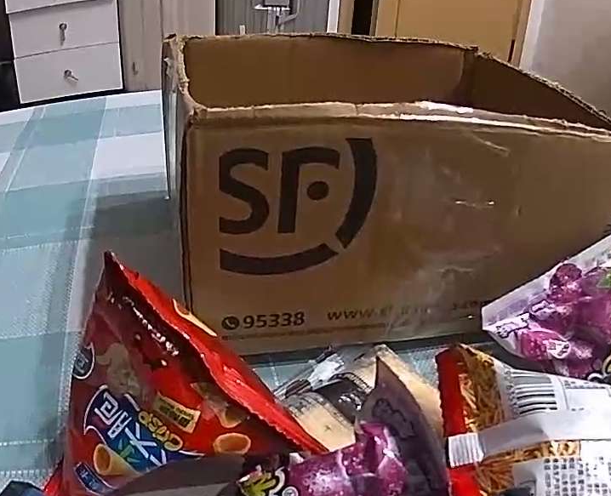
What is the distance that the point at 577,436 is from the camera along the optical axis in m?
0.158

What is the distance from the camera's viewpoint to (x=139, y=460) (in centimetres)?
17.3

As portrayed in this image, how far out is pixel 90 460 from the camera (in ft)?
0.573

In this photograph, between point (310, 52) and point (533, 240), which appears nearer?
point (533, 240)

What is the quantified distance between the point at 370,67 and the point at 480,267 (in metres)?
0.190

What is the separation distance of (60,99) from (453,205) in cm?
200.4

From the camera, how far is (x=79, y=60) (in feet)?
5.884

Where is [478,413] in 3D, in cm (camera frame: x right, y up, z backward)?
(6.9, -6.2, -18.9)

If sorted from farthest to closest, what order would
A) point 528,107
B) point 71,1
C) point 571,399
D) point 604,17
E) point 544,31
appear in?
point 544,31 > point 604,17 > point 71,1 > point 528,107 > point 571,399

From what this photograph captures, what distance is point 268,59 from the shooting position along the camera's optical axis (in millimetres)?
353

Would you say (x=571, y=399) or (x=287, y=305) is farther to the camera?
(x=287, y=305)

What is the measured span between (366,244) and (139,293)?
104 mm

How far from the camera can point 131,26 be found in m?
1.770

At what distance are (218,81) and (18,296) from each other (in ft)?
0.642

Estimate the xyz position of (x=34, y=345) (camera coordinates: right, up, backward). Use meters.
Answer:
(-0.149, -0.050, -0.257)

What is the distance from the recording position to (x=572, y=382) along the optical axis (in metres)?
0.180

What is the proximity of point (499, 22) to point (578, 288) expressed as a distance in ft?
9.085

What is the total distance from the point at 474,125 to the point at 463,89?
20.7 cm

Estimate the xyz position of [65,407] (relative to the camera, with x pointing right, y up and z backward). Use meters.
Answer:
(-0.117, -0.074, -0.226)

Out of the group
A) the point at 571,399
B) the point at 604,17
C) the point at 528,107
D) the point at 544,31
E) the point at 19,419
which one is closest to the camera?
the point at 571,399

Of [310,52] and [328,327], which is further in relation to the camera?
[310,52]

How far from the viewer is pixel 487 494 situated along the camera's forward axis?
0.164 metres

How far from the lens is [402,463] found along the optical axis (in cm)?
14.2
